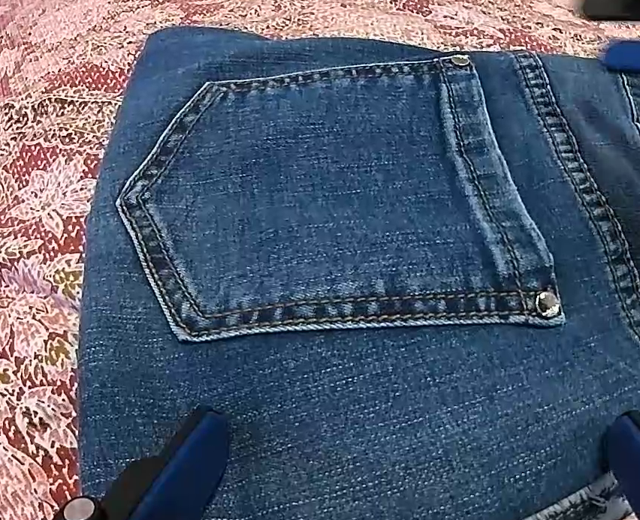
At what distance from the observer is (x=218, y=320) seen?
0.123 m

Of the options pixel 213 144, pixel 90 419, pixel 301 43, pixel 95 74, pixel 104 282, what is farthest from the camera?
pixel 95 74

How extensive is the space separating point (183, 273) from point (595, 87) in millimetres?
200

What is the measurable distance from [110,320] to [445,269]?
9.9 centimetres

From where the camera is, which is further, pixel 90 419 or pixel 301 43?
pixel 301 43

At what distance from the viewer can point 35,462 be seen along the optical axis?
0.389 feet

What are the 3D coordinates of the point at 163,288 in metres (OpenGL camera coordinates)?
(-0.046, -0.008, -0.129)

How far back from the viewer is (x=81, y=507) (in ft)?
0.226

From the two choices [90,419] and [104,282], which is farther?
[104,282]

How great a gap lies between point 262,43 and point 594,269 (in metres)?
0.171

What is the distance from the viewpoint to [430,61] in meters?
0.189

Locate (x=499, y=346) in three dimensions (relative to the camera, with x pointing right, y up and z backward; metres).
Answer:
(0.048, -0.024, -0.118)

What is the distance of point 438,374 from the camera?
0.371 feet

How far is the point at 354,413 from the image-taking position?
107 mm

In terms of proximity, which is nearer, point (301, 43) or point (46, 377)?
point (46, 377)

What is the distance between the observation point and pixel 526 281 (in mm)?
129

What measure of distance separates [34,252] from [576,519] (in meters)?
0.213

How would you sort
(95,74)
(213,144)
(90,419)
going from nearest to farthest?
(90,419) → (213,144) → (95,74)

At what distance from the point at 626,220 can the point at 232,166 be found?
14.5 cm

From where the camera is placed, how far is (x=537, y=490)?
9.2 centimetres

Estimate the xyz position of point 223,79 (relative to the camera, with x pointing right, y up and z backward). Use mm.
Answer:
(-43, 75, -181)

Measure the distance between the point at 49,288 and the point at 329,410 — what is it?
4.85 inches

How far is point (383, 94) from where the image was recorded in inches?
6.96
